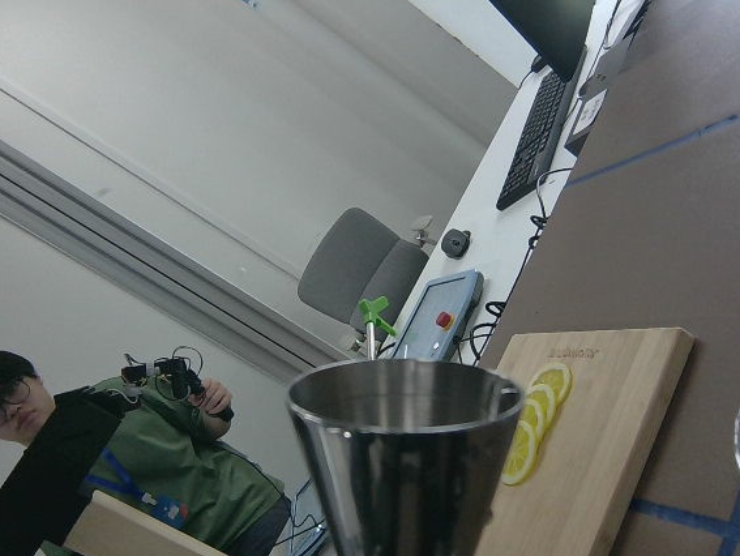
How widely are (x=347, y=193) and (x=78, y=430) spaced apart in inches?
71.79

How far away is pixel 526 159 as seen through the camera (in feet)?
4.166

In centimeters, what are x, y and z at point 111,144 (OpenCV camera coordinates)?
(-104.8, -54.3, 244.7)

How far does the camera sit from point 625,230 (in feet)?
2.164

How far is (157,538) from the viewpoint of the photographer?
1162mm

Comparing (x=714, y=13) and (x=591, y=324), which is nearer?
(x=591, y=324)

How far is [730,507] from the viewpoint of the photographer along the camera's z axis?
0.382 metres

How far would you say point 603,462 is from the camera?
0.471 meters

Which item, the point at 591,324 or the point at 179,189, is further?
the point at 179,189

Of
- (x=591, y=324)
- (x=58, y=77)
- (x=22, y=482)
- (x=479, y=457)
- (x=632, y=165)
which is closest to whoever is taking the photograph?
(x=479, y=457)

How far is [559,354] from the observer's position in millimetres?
599

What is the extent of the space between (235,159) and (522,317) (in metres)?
2.093

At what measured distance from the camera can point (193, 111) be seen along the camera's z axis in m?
2.574

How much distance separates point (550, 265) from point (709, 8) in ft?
1.280

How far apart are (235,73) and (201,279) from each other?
223.8cm

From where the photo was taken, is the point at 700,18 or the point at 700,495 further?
the point at 700,18

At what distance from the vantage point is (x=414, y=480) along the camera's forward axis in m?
0.167

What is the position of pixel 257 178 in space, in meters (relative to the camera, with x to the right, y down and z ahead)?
(-0.488, -0.434, 2.634)

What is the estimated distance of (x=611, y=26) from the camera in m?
1.215

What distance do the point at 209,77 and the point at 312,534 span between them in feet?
6.898

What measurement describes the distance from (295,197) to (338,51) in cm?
64.8

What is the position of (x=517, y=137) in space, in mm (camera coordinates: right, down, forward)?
(354, -337, 1472)

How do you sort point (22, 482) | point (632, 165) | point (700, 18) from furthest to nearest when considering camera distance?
1. point (22, 482)
2. point (700, 18)
3. point (632, 165)
